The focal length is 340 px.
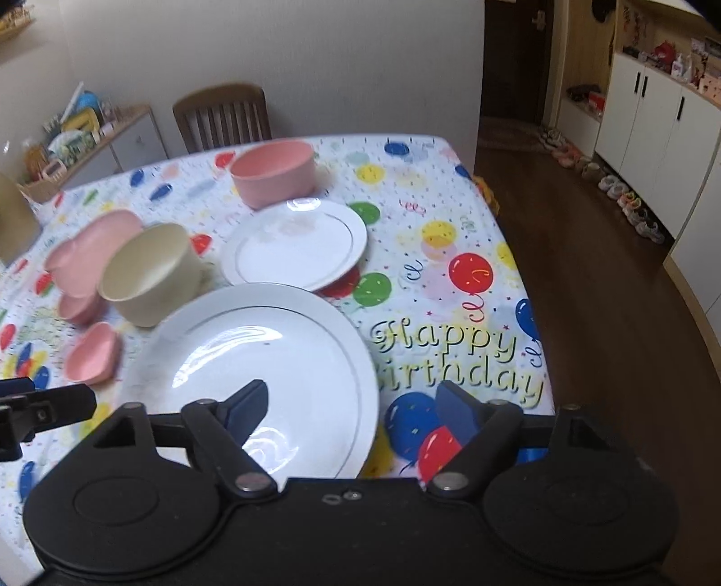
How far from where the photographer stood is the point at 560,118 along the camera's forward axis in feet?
6.678

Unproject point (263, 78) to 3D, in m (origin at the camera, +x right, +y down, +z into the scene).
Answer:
(-0.315, -0.799, 0.948)

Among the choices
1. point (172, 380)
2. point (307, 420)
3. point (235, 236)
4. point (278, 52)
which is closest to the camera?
point (307, 420)

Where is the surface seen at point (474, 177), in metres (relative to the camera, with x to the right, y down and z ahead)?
(0.486, -0.523, 1.224)

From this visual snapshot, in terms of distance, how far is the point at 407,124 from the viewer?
3.556 ft

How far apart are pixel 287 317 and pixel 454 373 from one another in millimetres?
139

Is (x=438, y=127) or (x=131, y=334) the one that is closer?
(x=131, y=334)

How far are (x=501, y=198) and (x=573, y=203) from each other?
0.485 metres

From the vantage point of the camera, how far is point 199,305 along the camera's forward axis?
26.3cm

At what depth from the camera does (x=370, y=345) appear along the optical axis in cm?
26.3

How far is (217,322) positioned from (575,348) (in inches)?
47.30

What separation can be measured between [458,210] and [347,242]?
140 mm

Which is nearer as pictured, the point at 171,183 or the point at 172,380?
the point at 172,380

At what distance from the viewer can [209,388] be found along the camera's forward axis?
0.245 meters

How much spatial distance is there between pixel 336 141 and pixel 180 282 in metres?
0.368

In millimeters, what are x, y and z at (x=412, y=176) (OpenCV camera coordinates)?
(78, -172, 418)

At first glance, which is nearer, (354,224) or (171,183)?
(354,224)

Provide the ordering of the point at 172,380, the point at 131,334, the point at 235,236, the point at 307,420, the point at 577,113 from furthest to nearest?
the point at 577,113 → the point at 235,236 → the point at 131,334 → the point at 172,380 → the point at 307,420

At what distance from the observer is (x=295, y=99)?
1.017m

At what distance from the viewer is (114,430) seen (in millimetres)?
68

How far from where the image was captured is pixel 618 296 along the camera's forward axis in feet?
3.754

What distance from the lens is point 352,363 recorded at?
0.753 ft

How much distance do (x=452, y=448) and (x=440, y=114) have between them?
1.181 metres
